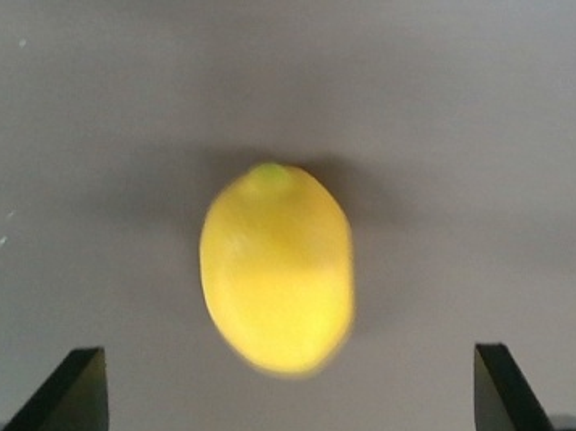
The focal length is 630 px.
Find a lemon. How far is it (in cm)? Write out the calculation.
Location: (275, 247)
Endpoints: (277, 163), (277, 373)
Size in pixels = 373 − 163 = 210 px
Real size ≈ 8.3 cm
Distance = focal length × real size ÷ size in pixels = 630 × 8.3 ÷ 210 = 24.9 cm
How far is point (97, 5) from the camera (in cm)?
25.6
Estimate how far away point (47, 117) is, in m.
0.272
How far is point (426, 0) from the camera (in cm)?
24.8
